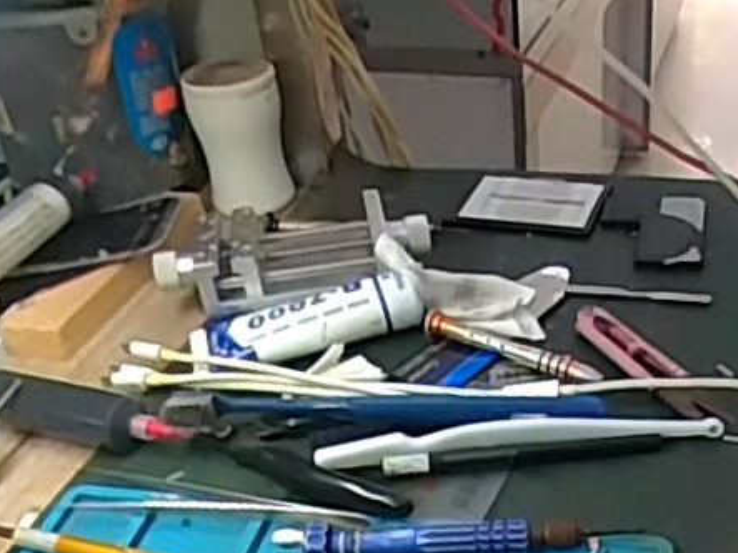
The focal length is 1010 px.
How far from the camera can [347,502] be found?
0.393 meters

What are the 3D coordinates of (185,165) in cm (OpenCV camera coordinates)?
(-10.8, -6.4, 65.4)

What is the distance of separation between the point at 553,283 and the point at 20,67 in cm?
31.2

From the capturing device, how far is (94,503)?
1.360 ft

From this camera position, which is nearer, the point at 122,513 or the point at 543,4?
the point at 122,513

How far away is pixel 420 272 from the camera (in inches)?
19.47

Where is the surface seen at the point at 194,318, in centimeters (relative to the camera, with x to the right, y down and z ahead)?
(-8.9, 2.4, 54.7)

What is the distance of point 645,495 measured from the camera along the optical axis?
0.381 metres

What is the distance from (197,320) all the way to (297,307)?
69mm

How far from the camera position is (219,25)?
2.477 ft

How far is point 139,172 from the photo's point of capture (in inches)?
24.61

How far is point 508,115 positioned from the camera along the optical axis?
1253 millimetres

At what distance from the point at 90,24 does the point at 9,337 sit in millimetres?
170

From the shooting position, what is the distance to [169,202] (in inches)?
24.28

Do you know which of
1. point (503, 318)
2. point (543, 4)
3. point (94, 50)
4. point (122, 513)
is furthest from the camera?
point (543, 4)

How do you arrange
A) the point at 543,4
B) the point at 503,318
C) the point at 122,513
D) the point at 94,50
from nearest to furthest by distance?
the point at 122,513, the point at 503,318, the point at 94,50, the point at 543,4

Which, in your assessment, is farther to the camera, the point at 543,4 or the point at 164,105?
the point at 543,4

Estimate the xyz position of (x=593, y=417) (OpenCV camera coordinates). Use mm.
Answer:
(94, 58, 410)

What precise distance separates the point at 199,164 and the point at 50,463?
252mm

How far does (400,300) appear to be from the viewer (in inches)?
19.41

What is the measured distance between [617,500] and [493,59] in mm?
880

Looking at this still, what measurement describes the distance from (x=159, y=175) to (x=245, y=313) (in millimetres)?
148

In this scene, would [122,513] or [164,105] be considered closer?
[122,513]
